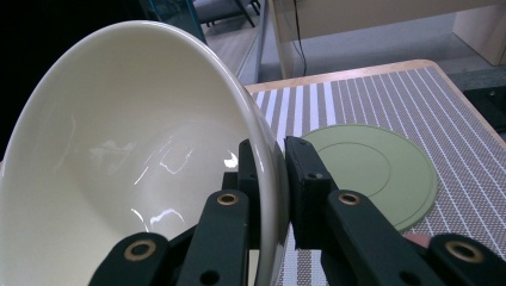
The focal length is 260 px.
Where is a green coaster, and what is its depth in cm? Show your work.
Pixel: (378, 166)
Opposite edges: (325, 128), (432, 206)
Apparent size = sqrt((432 - 325)^2 + (206 - 128)^2) = 132 px
Actual size ≈ 14.6 cm
Distance from the camera = focal length * actual size / apparent size = 260 * 14.6 / 132 = 28.8 cm
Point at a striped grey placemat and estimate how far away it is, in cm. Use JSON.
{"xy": [402, 101], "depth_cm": 34.7}
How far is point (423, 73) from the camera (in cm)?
38.6
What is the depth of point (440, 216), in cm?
21.9
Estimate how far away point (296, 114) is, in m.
0.39
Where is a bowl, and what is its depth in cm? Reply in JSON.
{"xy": [141, 113], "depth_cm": 17.8}
